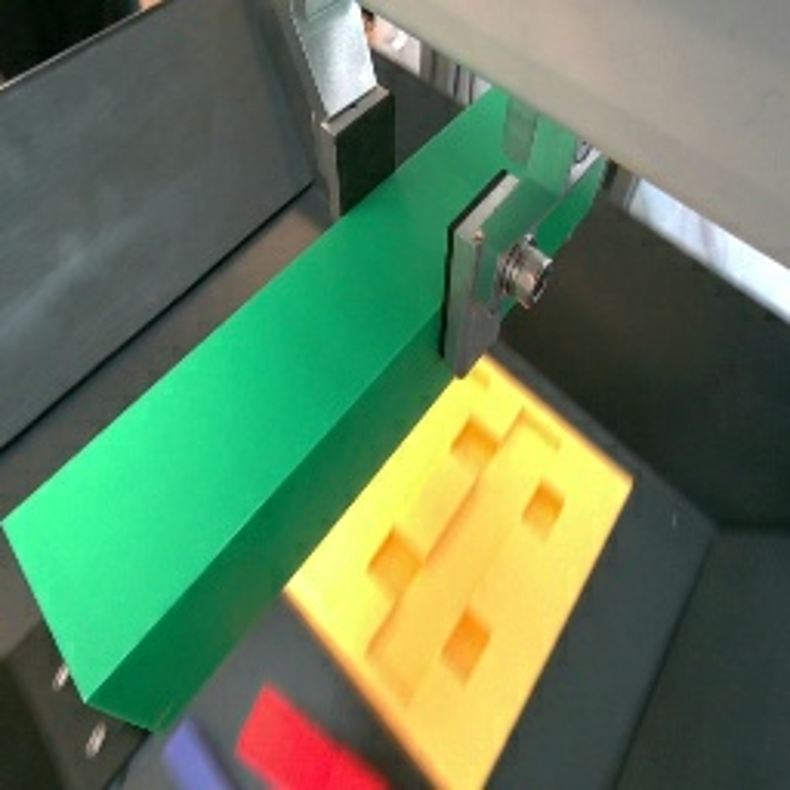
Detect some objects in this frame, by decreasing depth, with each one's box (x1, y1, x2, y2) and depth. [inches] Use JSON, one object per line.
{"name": "yellow board with slots", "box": [287, 361, 633, 790], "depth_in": 14.4}
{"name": "red block", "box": [238, 688, 386, 790], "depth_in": 11.9}

